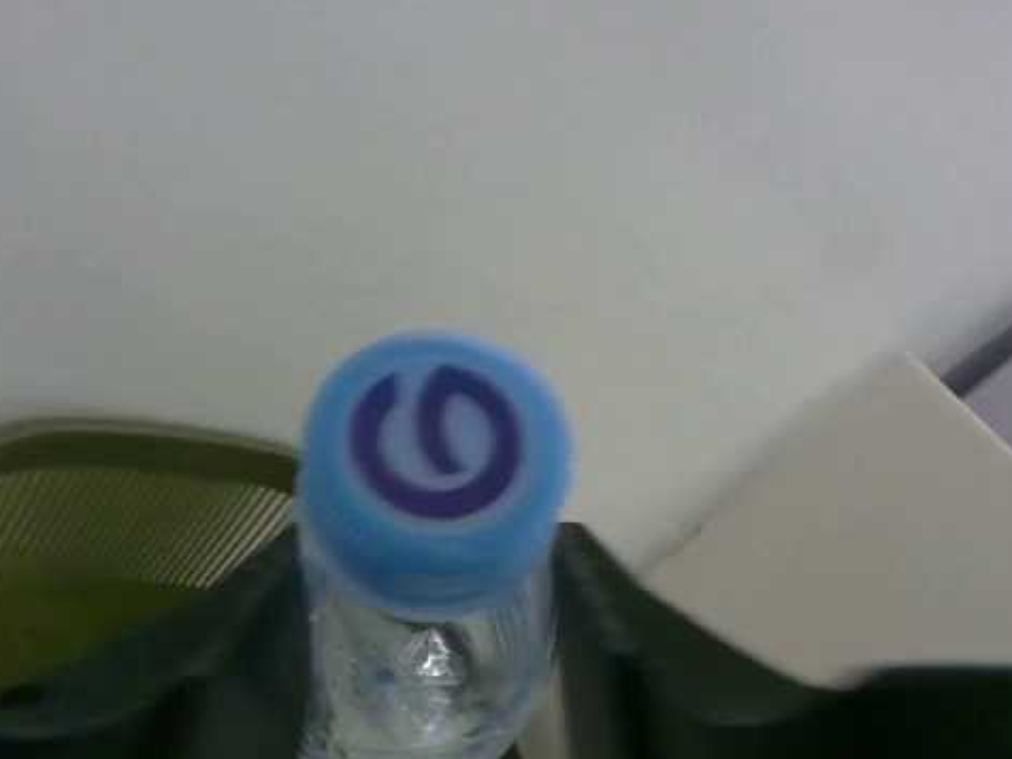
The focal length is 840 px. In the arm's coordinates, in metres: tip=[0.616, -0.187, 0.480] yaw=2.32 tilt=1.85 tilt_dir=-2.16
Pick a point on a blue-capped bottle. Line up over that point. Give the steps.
Blue-capped bottle: at (435, 446)
Where the gripper would land: (435, 540)
Gap right in the picture ~ -0.013 m
Gap up in the picture ~ -0.003 m
Picture right, in the arm's axes = (cos(yaw), sin(yaw)) = (cos(2.32), sin(2.32)) = (-0.681, 0.732)
Picture up, in the arm's axes = (-sin(yaw), cos(yaw)) = (-0.732, -0.681)
Move = gap right * picture right + gap up * picture up = -0.013 * (-0.681, 0.732) + (-0.003) * (-0.732, -0.681) = (0.011, -0.007) m
Goal = tip + move = (0.616, -0.187) + (0.011, -0.007) = (0.627, -0.194) m
Distance to move = sqrt(0.011**2 + (-0.007)**2) = 0.013 m
Lined up before the move (within 0.02 m)? 0.013 < 0.02, so yes
